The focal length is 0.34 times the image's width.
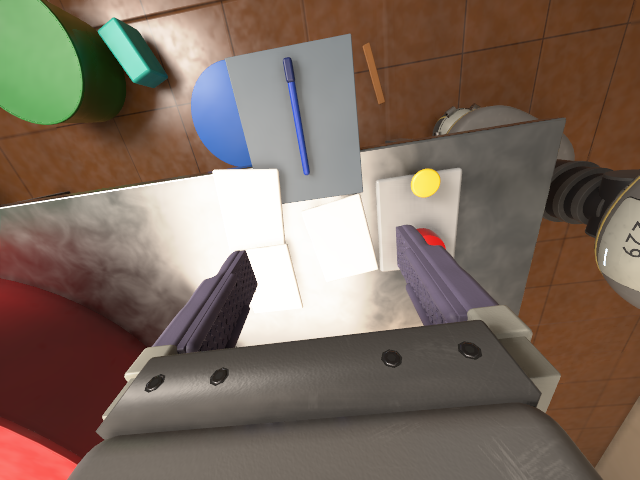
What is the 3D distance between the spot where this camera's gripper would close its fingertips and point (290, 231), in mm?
299

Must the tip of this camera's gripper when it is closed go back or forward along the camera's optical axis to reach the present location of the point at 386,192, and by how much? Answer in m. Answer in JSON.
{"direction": "forward", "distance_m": 0.241}

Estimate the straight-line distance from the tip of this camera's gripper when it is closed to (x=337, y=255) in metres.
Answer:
0.305

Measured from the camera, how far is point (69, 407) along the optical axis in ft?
1.329

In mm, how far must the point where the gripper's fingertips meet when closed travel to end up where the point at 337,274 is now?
327

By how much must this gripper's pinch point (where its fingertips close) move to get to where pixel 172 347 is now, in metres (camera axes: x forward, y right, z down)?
(-0.069, -0.054, 0.027)

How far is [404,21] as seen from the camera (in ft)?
2.939

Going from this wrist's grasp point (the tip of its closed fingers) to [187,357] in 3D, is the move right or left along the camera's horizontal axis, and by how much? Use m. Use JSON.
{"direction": "left", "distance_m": 0.039}

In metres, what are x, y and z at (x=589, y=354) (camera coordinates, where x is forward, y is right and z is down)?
(1.588, 1.817, 0.772)

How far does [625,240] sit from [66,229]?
985 millimetres

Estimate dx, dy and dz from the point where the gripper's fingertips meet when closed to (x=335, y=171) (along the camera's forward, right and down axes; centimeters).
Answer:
(24.1, 2.4, -12.6)

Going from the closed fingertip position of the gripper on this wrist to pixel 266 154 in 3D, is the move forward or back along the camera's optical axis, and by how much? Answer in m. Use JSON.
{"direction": "forward", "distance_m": 0.232}

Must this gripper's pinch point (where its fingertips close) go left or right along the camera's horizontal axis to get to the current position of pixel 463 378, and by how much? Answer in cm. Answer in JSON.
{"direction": "right", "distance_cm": 2.8}

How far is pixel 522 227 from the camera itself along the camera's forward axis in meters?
0.435

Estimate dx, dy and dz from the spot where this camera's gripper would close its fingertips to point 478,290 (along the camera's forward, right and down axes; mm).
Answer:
(-70, 54, 7)

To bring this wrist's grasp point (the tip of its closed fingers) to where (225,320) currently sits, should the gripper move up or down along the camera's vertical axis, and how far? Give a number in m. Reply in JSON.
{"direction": "down", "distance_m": 0.028}

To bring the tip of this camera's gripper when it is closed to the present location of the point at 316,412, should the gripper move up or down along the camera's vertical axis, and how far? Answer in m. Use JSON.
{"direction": "down", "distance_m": 0.024}

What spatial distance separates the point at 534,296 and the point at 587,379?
0.966 m

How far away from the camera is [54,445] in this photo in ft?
1.204

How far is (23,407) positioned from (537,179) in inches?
35.67
